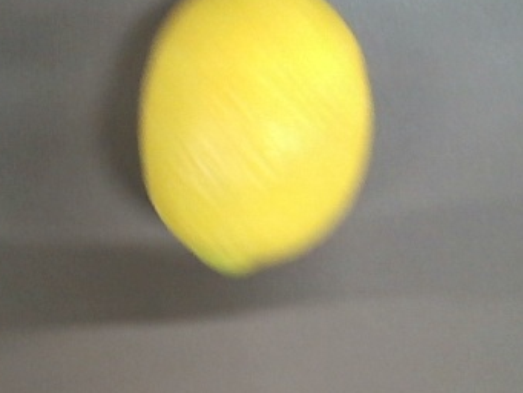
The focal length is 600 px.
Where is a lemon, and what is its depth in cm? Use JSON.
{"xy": [256, 111], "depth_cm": 14.1}
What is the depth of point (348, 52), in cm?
14.9
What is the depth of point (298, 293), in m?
0.22
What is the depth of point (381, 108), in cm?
19.8
